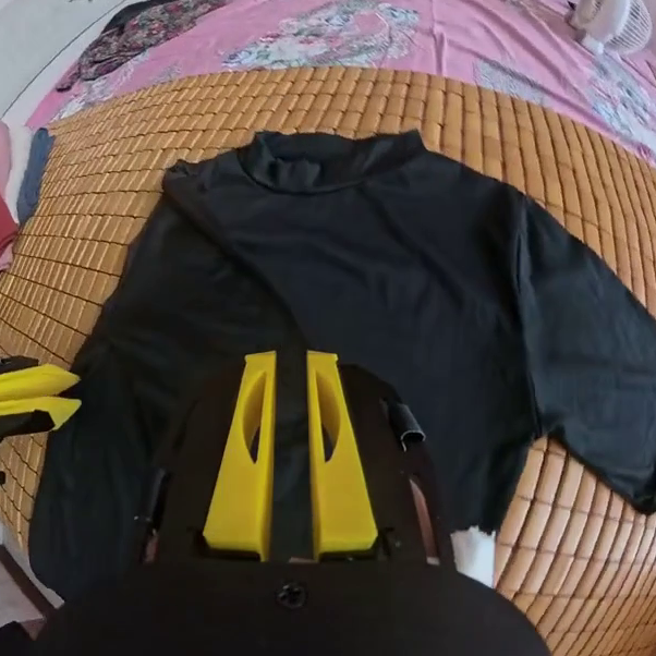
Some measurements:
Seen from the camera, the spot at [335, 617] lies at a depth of 3.7 centimetres.
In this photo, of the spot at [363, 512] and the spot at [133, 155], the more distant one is the spot at [133, 155].
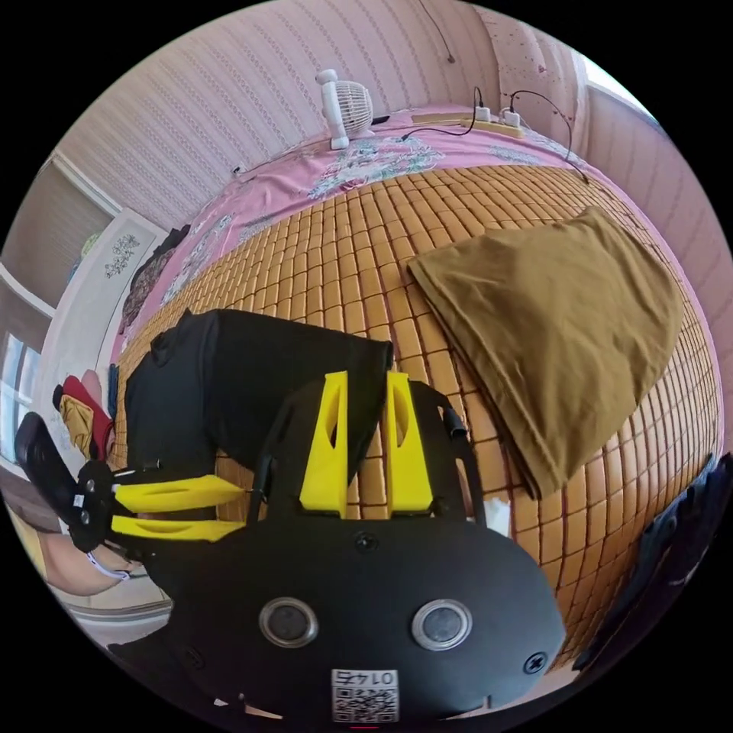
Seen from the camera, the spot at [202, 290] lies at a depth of 41.5 centimetres.
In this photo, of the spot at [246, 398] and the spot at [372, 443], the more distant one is the spot at [246, 398].
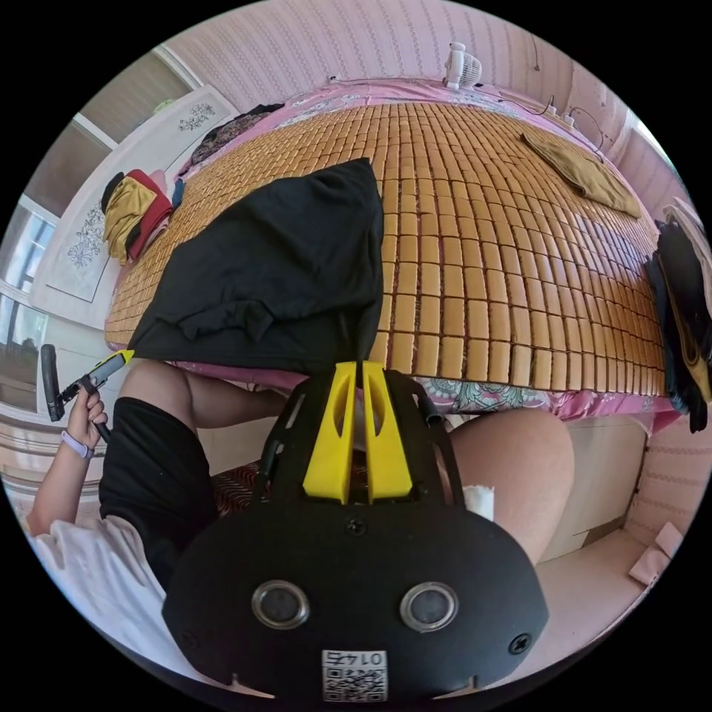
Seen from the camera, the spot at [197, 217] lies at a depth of 40.5 centimetres.
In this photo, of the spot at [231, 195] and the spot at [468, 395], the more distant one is the spot at [231, 195].
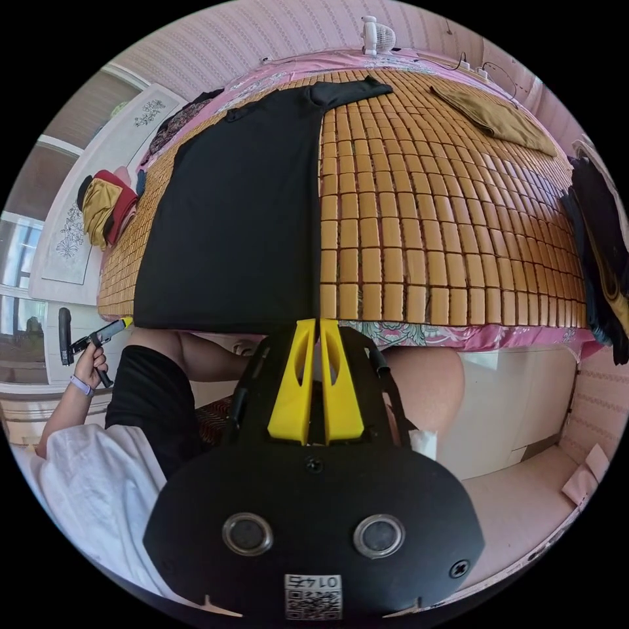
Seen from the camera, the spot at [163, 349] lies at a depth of 41.6 centimetres.
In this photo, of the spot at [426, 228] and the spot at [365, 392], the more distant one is the spot at [426, 228].
